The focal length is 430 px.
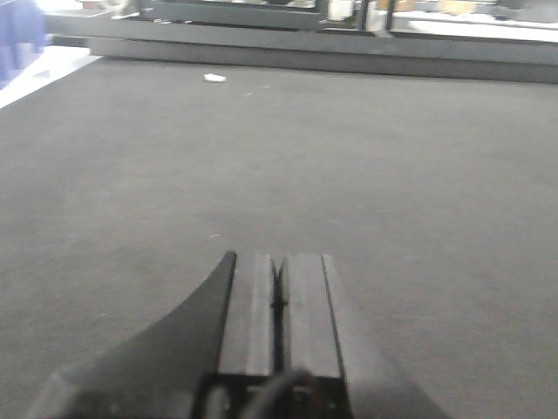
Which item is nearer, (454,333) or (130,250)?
(454,333)

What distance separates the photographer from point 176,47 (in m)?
0.999

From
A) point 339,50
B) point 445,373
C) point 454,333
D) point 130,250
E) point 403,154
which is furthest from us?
point 339,50

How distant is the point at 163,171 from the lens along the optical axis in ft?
1.564

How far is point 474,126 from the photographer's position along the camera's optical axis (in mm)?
687

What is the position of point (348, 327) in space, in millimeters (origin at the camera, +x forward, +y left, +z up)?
(88, -16, -28)

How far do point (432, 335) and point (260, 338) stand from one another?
23.3cm

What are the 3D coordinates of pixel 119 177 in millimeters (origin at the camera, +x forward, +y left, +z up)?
(458, 158, 13)

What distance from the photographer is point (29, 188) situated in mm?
429

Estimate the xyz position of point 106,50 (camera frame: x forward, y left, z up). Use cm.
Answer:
(100.0, 37.5, 32.3)

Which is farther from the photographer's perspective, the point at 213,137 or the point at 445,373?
the point at 213,137

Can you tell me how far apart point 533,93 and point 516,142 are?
0.339 m

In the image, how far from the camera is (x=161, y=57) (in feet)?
3.297

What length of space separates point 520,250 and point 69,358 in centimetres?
35.4

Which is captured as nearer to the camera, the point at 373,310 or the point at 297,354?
the point at 297,354

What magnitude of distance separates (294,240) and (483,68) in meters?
0.869

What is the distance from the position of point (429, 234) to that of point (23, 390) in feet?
1.074

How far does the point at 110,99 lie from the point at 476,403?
2.199 ft

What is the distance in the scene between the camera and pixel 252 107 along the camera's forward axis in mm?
721

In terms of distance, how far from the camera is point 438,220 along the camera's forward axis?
41.6cm

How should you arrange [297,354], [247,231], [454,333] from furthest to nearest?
[247,231]
[454,333]
[297,354]

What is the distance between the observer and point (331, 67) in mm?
1004

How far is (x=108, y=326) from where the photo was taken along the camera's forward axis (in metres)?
0.270
